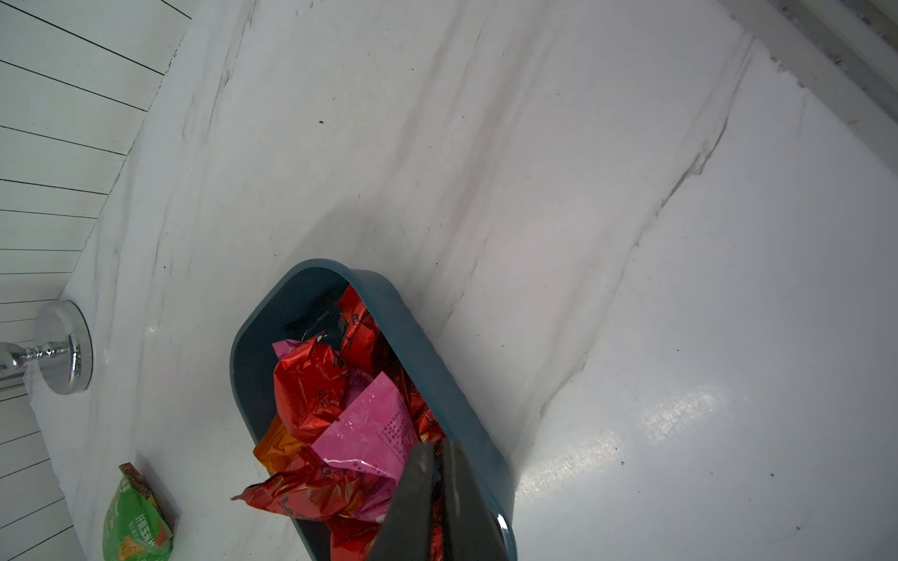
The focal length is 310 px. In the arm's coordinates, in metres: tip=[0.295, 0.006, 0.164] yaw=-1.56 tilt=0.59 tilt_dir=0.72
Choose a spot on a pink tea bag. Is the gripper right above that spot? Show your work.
Pink tea bag: at (369, 441)
Going straight down, the gripper lands at: (521, 350)
Offset right in the image ~ -0.073 m
Offset up in the image ~ -0.040 m
Image right, in the arm's axes = (cos(yaw), sin(yaw)) = (cos(-1.56), sin(-1.56)) = (0.011, -1.000)
Image up, in the arm's axes = (-sin(yaw), cos(yaw)) = (1.000, 0.011)
Move = offset right * image right + offset up * image up = -0.073 * (0.011, -1.000) + (-0.040) * (1.000, 0.011) = (-0.041, 0.073) m
Goal = tip + move = (0.295, 0.006) + (-0.041, 0.073) = (0.254, 0.079) m
Length of the move = sqrt((-0.041)**2 + 0.073**2) = 0.084 m
Lined up (within 0.02 m)? 0.084 >= 0.02, so no
